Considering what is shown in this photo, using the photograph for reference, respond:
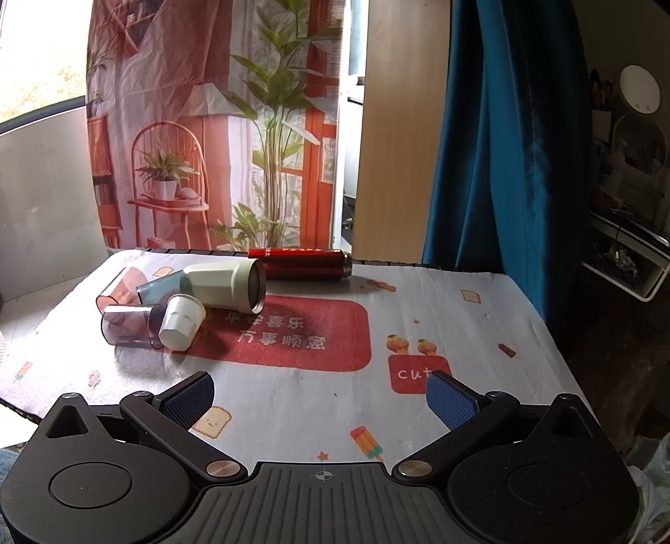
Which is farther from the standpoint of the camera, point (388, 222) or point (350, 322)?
point (388, 222)

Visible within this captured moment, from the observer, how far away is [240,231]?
46.19 inches

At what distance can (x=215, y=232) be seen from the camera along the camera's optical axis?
1.206 m

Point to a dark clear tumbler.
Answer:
(128,325)

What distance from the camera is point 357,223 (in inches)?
41.00

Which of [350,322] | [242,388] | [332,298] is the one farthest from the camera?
[332,298]

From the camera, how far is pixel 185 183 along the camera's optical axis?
1.139 meters

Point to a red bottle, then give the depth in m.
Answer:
(301,263), 0.606 m

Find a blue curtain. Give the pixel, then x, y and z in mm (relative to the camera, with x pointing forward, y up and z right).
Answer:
(502, 144), at (539, 251, 323)

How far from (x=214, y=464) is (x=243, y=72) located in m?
1.121

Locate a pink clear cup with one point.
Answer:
[117, 288]

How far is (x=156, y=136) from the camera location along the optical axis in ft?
3.496

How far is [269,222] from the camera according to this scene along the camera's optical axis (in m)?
1.125

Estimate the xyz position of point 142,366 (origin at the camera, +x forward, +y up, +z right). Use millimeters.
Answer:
(393, -131, -274)

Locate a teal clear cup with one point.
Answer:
[161, 286]

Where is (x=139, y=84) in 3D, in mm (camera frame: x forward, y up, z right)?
(967, 766, -758)

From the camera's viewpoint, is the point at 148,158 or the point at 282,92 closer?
the point at 282,92

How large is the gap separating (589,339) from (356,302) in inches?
27.69

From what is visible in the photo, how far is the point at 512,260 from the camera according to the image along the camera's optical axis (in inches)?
25.03

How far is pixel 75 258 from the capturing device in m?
1.455

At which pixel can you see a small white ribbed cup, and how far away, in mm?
[181, 317], 424 mm

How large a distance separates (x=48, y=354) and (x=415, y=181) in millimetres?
892

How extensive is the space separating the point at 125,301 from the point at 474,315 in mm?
608
